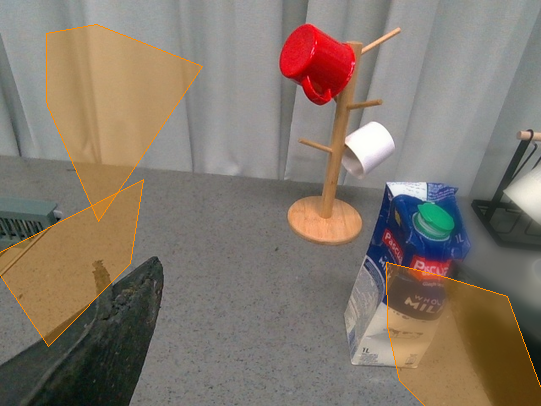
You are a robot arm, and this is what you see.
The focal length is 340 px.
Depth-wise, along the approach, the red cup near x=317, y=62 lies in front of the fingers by 13.8 in.
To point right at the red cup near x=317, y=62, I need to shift 1.8 in right and 0.7 in up.
